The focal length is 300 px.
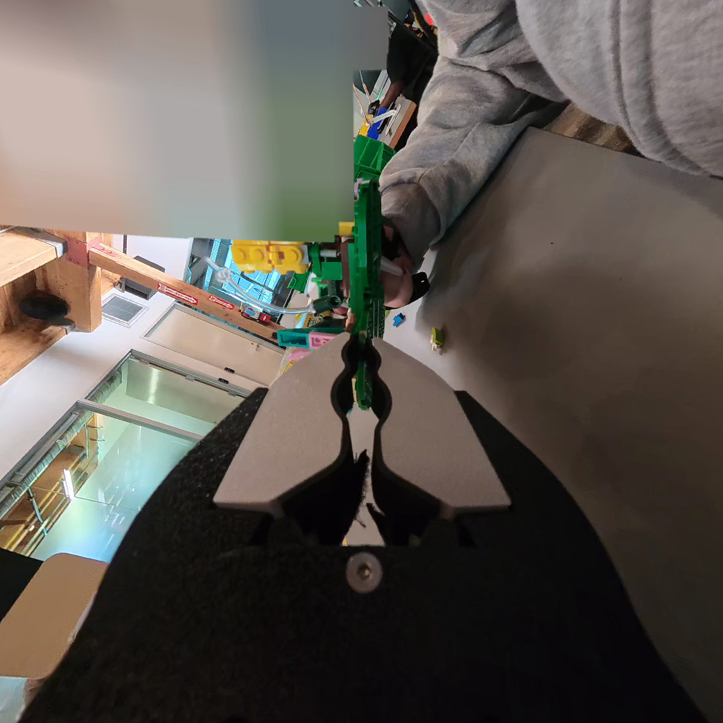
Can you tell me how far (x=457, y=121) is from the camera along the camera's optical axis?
265 millimetres

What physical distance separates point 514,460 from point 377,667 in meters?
0.051

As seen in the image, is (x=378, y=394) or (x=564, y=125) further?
(x=564, y=125)

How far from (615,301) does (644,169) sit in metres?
0.073

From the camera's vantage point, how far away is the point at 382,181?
28.9cm

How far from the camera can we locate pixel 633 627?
47mm

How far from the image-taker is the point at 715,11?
0.063 meters

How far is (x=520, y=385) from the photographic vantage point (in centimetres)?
16.4

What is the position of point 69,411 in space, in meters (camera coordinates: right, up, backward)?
(-3.275, -0.564, -3.401)

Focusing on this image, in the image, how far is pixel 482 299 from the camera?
22.7 centimetres

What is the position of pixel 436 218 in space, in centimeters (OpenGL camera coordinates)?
(7.3, 13.9, -29.6)

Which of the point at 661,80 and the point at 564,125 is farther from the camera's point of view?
the point at 564,125

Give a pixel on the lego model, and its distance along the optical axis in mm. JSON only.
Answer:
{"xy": [365, 297], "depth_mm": 131}

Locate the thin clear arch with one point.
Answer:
(256, 302)

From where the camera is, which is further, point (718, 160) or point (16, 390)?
point (16, 390)

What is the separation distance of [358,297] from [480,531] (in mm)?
95

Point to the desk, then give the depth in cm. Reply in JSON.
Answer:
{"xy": [586, 352], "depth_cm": 13.8}

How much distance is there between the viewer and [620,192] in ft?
0.512

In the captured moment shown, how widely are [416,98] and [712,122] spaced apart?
3.168 meters

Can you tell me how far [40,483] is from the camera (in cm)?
320.2
